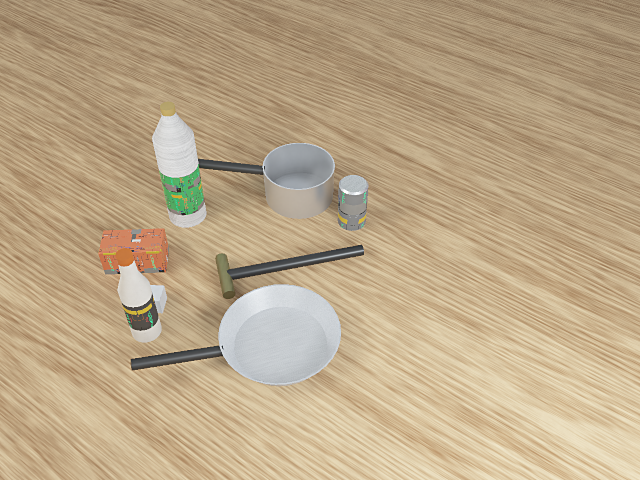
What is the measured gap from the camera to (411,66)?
2.07 metres

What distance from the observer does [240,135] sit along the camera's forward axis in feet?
6.02

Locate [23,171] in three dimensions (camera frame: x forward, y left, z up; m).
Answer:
(1.728, 0.751, 0.174)

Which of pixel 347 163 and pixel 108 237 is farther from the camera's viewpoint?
pixel 347 163

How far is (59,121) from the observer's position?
1.87m

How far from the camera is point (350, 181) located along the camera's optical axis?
1526 millimetres

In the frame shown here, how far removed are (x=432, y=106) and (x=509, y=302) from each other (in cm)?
70.7

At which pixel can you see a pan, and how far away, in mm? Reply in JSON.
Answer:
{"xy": [269, 337], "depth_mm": 1377}

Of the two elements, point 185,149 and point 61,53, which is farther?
point 61,53

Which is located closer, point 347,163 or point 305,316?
point 305,316

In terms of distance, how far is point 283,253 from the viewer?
5.052 ft

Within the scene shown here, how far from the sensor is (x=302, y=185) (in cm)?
169.1

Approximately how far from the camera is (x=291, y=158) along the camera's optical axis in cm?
168.9

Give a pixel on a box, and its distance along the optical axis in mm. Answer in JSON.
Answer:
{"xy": [142, 246], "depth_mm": 1458}

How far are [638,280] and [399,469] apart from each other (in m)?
0.70

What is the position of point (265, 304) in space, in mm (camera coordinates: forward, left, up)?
(1423, 114, -135)

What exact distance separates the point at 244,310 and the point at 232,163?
1.234 feet

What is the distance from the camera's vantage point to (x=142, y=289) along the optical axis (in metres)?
1.27

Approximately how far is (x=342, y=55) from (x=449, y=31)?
0.38 m
